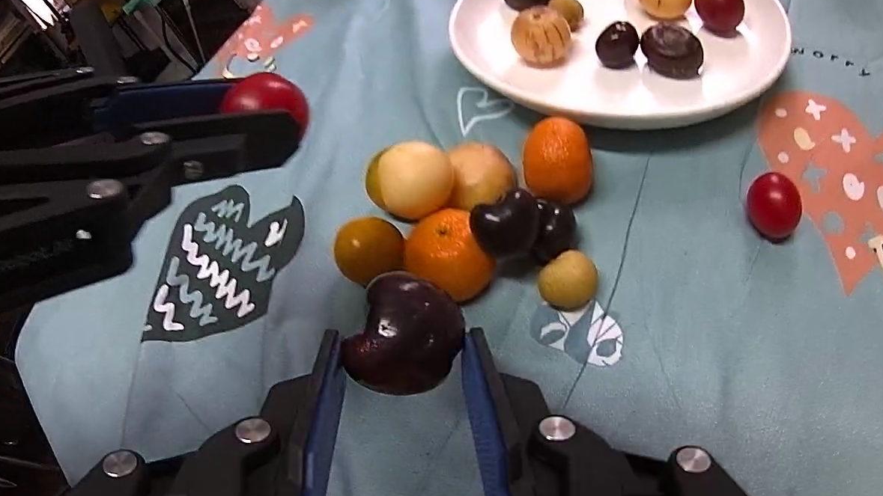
- In this image, is the small yellow fruit at pixel (568, 280) narrower than 6 centimetres? Return a boolean.
- True
- For this photo, is the white oval plate or the small yellow fruit at pixel (568, 280) closer to the camera?
- The small yellow fruit
- Between the small yellow fruit at pixel (568, 280) and the white oval plate at pixel (743, 67), how far is it (centimetres)?
- About 20.1 centimetres
